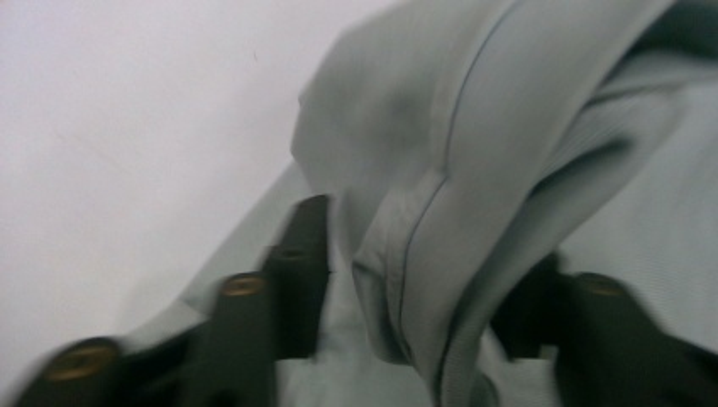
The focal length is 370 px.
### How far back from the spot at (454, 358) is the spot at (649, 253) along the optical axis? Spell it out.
ten centimetres

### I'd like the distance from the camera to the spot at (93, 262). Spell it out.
nineteen centimetres

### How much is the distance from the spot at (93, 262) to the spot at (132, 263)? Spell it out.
two centimetres

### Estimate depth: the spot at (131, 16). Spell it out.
twenty-one centimetres

